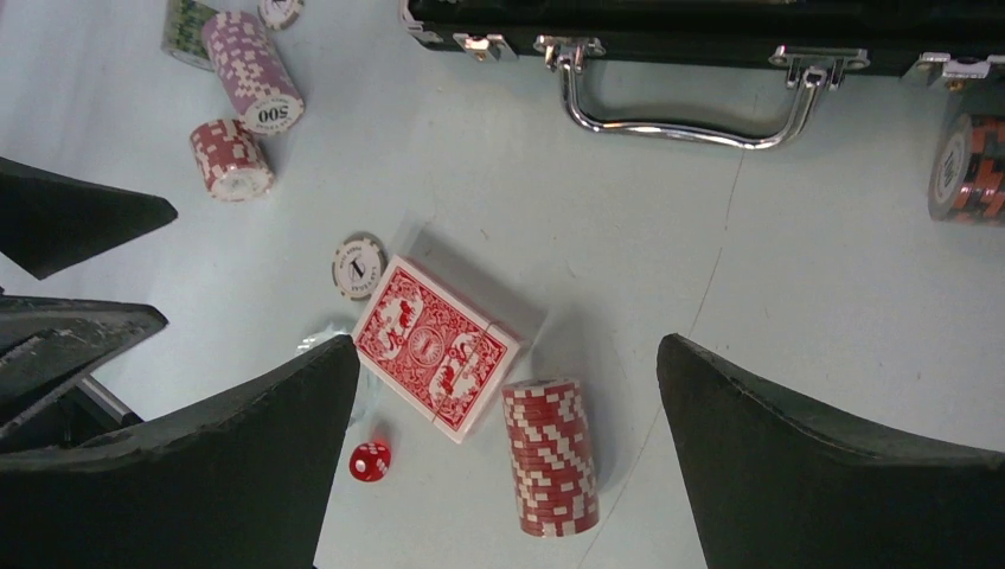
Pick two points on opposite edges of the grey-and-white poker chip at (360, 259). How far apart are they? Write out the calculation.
Real size ~ 3.9 cm
Edges: (345, 295), (369, 238)
Apparent size = sqrt((369 - 345)**2 + (295 - 238)**2) = 62 px
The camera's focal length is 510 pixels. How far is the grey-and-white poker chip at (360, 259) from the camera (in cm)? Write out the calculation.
Distance = focal length * real size / apparent size = 510 * 3.9 / 62 = 32.1 cm
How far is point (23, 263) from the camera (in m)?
0.262
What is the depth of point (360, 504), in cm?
31.6
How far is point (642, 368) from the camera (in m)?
0.253
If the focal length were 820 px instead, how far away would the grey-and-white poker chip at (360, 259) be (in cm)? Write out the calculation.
Distance = focal length * real size / apparent size = 820 * 3.9 / 62 = 51.6 cm
